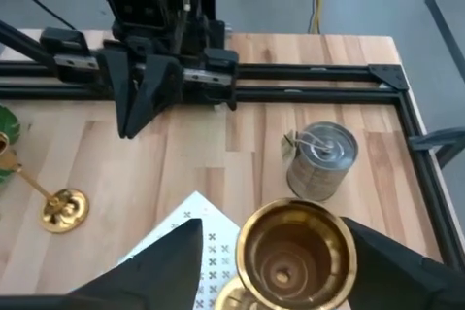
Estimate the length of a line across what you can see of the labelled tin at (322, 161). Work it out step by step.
Actual size: about 6.6 cm
Edges: (295, 153), (347, 169)
Apparent size = sqrt((347 - 295)^2 + (169 - 153)^2) = 54 px
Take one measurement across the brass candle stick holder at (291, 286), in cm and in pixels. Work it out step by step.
Actual size: about 3.0 cm
Edges: (237, 267), (348, 292)
Apparent size = sqrt((348 - 237)^2 + (292 - 267)^2) = 114 px
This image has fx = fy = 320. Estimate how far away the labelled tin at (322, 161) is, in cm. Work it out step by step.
Distance from the camera = focal length * actual size / apparent size = 320 * 6.6 / 54 = 39.1 cm
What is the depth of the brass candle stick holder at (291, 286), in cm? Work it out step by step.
Distance from the camera = focal length * actual size / apparent size = 320 * 3.0 / 114 = 8.4 cm
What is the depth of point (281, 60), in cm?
59.6
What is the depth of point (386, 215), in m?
0.450
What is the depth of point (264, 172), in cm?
48.0
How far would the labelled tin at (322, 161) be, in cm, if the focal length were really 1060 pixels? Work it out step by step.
Distance from the camera = focal length * actual size / apparent size = 1060 * 6.6 / 54 = 129.6 cm
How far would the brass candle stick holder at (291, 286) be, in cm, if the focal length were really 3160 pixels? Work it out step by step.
Distance from the camera = focal length * actual size / apparent size = 3160 * 3.0 / 114 = 83.2 cm
